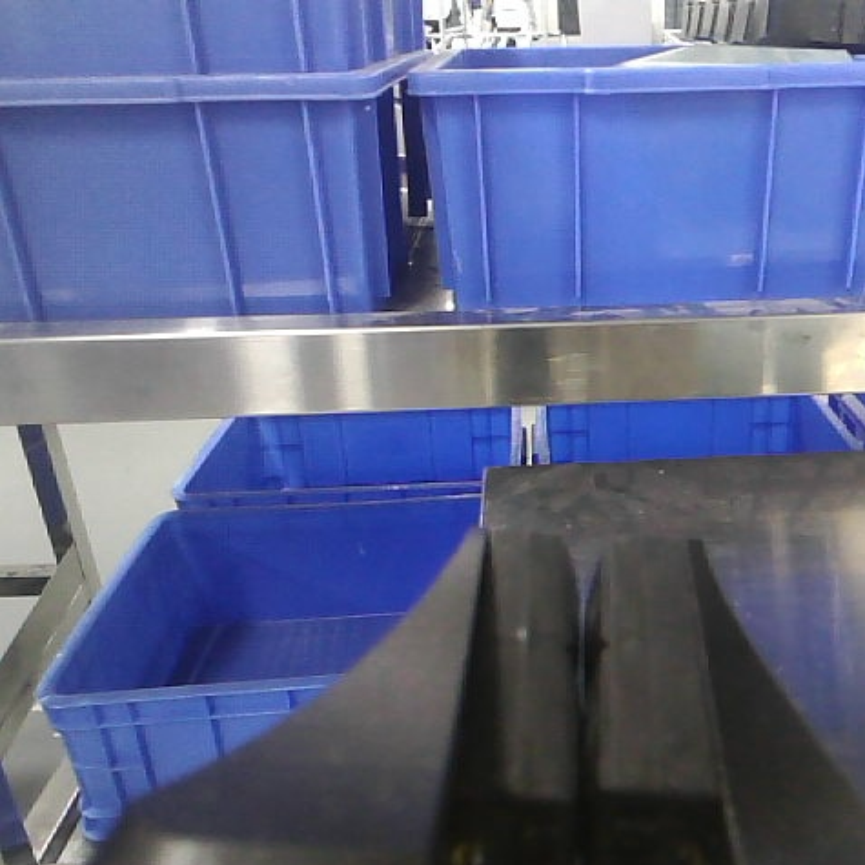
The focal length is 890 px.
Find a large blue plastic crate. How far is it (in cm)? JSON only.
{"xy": [162, 195], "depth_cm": 60.2}
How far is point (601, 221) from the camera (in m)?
0.640
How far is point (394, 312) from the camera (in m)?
0.648
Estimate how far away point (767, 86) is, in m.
0.602
